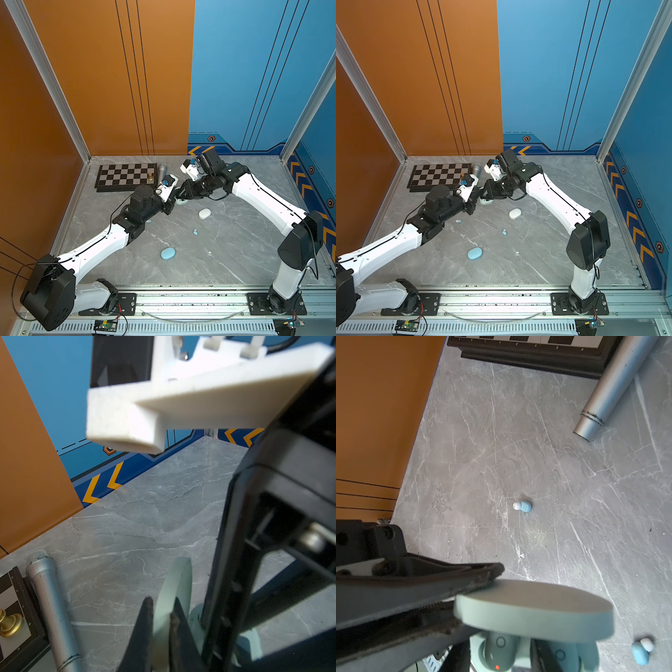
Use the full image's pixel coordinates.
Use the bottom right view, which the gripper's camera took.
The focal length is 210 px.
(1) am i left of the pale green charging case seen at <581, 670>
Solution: yes
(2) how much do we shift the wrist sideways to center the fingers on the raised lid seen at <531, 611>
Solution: Probably 0.011 m to the right.
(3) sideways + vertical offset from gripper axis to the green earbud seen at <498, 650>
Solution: 0.001 m to the right and 0.002 m down should do it.
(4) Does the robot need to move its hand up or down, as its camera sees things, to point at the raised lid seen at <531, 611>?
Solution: Nudge it up.
